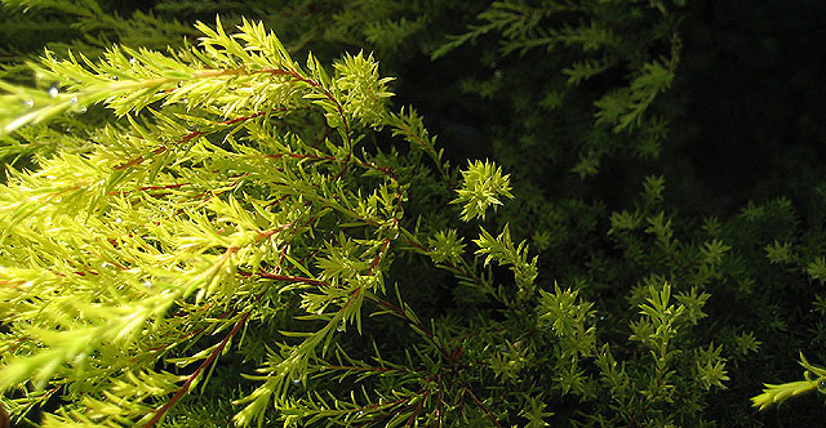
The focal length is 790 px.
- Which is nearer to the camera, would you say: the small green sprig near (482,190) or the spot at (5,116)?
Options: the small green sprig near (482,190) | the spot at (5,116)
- the spot at (5,116)
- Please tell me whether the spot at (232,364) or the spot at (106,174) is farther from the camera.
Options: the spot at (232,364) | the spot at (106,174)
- the spot at (232,364)
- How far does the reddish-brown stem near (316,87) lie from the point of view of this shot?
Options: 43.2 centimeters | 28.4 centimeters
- 28.4 centimeters
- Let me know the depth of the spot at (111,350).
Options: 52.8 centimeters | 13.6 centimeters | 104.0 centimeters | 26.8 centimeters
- 26.8 centimeters
